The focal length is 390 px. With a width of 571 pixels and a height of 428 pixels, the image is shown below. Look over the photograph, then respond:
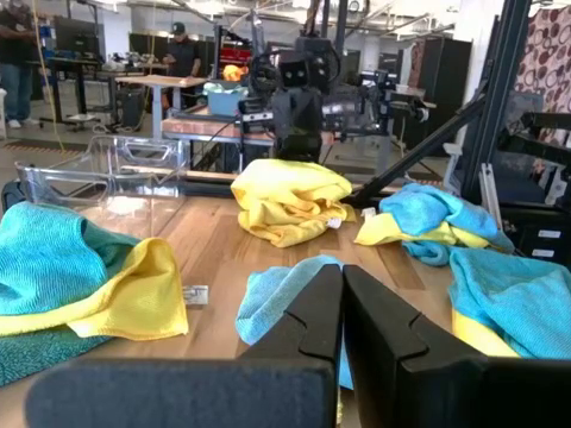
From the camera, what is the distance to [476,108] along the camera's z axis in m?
0.693

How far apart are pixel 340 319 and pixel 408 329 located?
0.016m

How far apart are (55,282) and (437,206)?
1.531ft

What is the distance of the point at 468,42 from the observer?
12.972 ft

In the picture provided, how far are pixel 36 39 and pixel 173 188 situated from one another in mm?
4882

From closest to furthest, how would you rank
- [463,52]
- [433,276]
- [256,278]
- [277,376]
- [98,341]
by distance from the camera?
[277,376]
[98,341]
[256,278]
[433,276]
[463,52]

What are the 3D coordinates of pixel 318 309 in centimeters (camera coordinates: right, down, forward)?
(0.7, 1.9, 7.6)

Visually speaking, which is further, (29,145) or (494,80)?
(29,145)

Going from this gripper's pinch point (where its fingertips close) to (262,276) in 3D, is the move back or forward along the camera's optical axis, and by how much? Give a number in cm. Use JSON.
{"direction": "forward", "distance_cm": 30.4}

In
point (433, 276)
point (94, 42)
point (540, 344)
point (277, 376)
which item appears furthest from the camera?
point (94, 42)

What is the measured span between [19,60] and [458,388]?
555.8 centimetres

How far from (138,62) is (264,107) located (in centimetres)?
472.4

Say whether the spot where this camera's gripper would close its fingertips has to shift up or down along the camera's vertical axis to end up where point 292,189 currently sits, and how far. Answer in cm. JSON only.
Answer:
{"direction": "up", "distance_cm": 5.8}

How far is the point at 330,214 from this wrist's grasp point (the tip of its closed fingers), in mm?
544

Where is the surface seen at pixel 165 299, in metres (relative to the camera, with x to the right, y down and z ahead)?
(-0.117, 0.084, 0.387)

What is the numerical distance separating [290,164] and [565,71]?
2.836 metres

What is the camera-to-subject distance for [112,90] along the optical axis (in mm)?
4805

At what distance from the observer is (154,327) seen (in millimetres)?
367

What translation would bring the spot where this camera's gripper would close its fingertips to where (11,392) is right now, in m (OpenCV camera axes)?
(-0.221, 0.114, 0.189)

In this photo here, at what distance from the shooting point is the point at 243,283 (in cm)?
46.7

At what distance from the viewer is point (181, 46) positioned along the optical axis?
437.1 centimetres

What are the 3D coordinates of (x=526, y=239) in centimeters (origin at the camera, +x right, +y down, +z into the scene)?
(50.1, 5.3, 76.5)

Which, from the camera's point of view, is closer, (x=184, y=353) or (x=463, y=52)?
(x=184, y=353)

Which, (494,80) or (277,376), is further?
(494,80)

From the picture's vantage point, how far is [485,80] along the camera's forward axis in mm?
690

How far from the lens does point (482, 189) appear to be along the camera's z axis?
719 mm

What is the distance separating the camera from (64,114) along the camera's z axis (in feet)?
16.245
